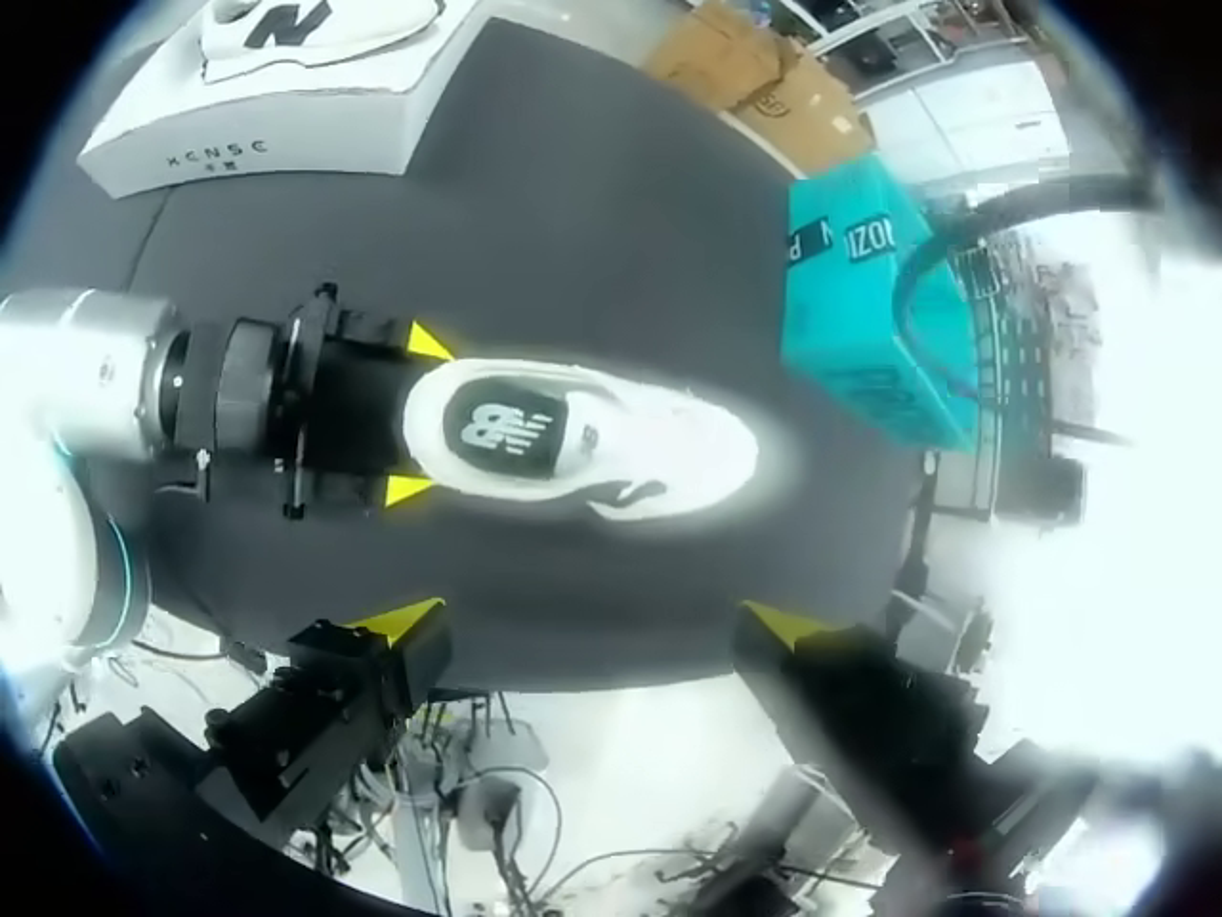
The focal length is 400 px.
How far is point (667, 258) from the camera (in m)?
0.354
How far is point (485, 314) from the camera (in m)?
0.289
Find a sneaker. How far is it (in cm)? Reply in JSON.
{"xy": [611, 438], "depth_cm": 24.1}
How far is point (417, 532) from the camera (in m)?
0.280
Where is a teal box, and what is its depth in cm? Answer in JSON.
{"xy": [860, 304], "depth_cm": 32.2}
